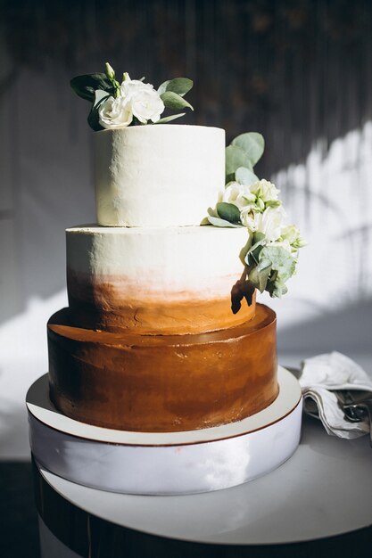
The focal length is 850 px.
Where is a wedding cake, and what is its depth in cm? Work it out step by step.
Pixel: (169, 275)
Opposite edges: (163, 430), (177, 80)
Span in the image = √((177 − 163)² + (430 − 80)²) = 350 px
True span ≈ 40.0 cm
Distance = focal length × true span ÷ span in the image = 850 × 40.0 ÷ 350 = 97.1 cm
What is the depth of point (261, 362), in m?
0.99
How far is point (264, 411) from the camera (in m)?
1.00
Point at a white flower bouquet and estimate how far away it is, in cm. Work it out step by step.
Pixel: (258, 221)
Opposite edges: (238, 135), (272, 296)
Span in the image = √((272 − 238)² + (296 − 135)²) = 165 px
True span ≈ 19.3 cm
Distance = focal length × true span ÷ span in the image = 850 × 19.3 ÷ 165 = 99.4 cm
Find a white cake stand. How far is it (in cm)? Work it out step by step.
Pixel: (166, 449)
Opposite edges: (32, 452), (297, 444)
Span in the image = √((297 − 32)² + (452 − 444)²) = 265 px
True span ≈ 29.1 cm
Distance = focal length × true span ÷ span in the image = 850 × 29.1 ÷ 265 = 93.3 cm
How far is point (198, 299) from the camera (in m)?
0.96
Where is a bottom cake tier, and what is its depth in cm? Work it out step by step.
Pixel: (162, 374)
Opposite edges: (50, 378), (275, 373)
Span in the image = √((275 − 50)² + (378 − 373)²) = 225 px
True span ≈ 25.1 cm
Distance = focal length × true span ÷ span in the image = 850 × 25.1 ÷ 225 = 94.8 cm
